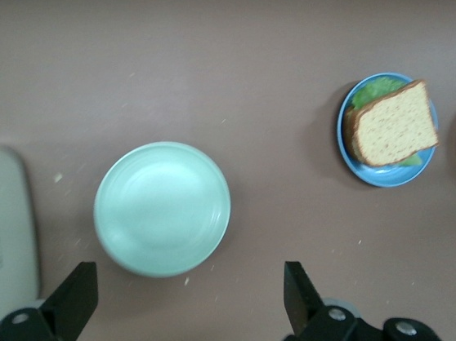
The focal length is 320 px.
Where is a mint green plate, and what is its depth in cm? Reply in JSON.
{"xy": [163, 201], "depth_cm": 49.0}
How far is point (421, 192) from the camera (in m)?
0.591
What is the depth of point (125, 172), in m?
0.472
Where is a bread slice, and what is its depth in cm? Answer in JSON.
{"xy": [393, 126], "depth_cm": 50.6}
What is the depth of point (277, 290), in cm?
53.5
